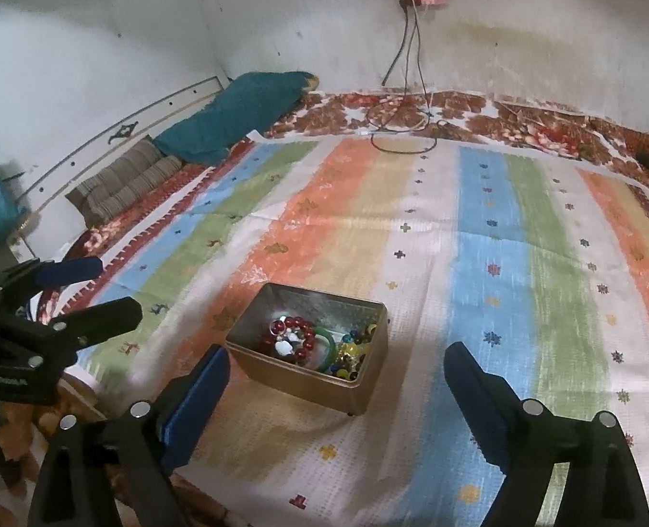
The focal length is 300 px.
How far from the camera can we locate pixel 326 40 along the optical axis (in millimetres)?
904

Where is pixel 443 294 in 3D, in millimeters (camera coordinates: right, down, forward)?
(144, 37, 335)

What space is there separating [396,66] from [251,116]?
1.812 ft

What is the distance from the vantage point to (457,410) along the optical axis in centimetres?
23.2

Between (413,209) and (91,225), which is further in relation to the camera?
(91,225)

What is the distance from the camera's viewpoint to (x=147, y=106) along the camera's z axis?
88.1 centimetres

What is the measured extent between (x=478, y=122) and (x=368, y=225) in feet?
1.940

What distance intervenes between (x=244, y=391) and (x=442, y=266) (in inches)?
11.27

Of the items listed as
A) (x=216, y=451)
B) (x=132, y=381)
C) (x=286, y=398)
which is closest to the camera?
(x=216, y=451)

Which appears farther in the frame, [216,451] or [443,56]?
[443,56]

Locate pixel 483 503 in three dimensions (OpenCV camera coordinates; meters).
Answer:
(0.129, 0.199, 0.156)

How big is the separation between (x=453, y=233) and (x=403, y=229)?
7.8 cm

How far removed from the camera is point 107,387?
0.988 feet

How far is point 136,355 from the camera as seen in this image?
337mm

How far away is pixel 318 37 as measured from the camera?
0.905 metres

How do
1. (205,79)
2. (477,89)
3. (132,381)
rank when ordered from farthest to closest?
1. (205,79)
2. (477,89)
3. (132,381)

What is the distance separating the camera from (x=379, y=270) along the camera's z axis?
1.294 feet

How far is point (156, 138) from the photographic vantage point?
0.892m

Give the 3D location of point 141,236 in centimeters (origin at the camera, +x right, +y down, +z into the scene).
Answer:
(-42.3, -6.5, 58.4)

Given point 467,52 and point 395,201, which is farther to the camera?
point 467,52

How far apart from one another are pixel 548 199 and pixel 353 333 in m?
0.477

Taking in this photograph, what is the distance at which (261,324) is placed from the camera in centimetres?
32.3

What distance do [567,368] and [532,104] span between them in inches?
36.56
